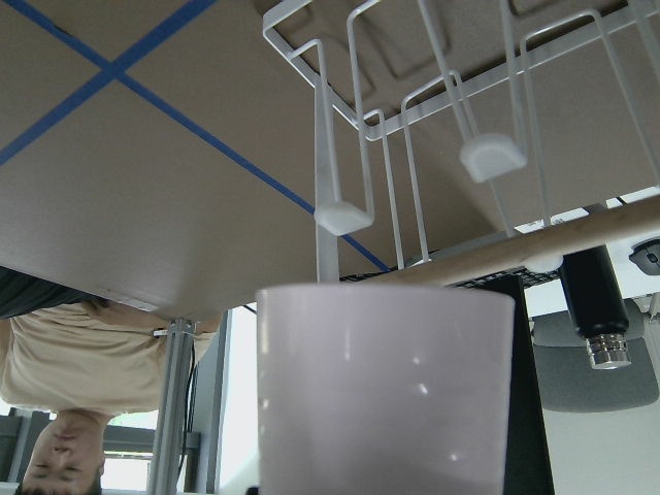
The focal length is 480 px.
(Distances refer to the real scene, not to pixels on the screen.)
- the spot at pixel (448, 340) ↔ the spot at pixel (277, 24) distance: 10 inches
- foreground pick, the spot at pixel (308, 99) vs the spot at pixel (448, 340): The spot at pixel (448, 340)
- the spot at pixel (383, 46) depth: 13 inches
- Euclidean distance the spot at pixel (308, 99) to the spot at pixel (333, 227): 7 inches
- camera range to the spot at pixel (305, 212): 20 inches
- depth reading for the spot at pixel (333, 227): 8 inches
